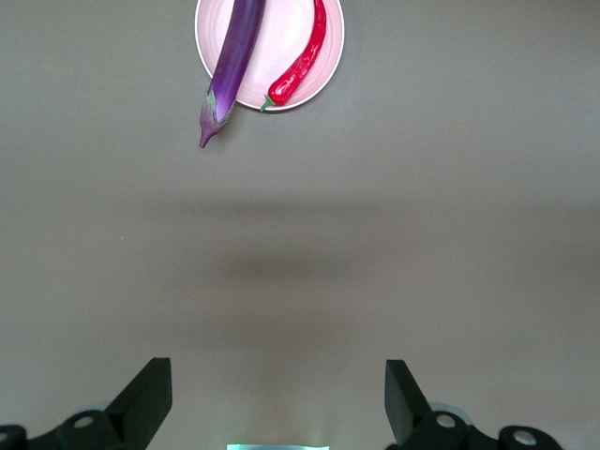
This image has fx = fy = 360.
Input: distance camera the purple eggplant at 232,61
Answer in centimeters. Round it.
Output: About 46cm
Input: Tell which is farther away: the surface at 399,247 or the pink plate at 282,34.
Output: The surface at 399,247
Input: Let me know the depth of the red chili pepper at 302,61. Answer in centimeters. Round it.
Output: About 49cm
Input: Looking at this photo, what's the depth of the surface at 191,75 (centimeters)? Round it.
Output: About 51cm
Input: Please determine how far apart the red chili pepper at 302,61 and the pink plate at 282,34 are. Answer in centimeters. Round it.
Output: About 5cm
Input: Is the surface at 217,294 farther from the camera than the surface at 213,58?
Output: Yes
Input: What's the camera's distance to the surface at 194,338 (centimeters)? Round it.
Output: About 61cm
